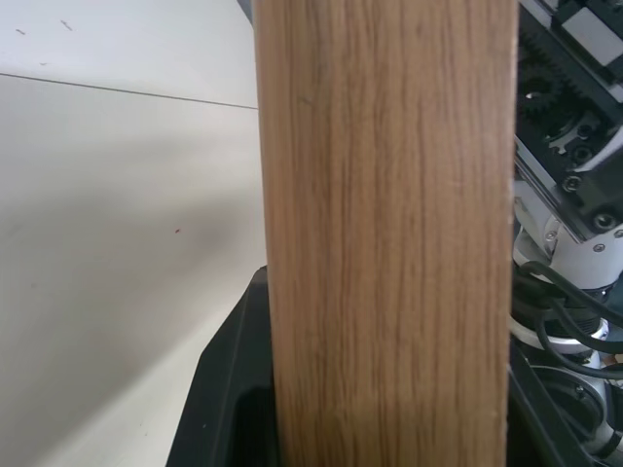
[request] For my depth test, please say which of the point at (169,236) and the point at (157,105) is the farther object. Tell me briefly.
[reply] It would be the point at (157,105).
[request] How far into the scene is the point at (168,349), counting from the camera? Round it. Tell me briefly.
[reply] Around 22 cm.
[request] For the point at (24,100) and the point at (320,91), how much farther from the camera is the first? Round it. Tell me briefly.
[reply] The point at (24,100) is 16 cm farther back.
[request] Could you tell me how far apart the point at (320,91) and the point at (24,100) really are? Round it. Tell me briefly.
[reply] About 24 cm.
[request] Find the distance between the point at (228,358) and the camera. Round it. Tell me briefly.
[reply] Roughly 6 cm.
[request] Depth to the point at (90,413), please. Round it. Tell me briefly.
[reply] It's roughly 17 cm from the lens.
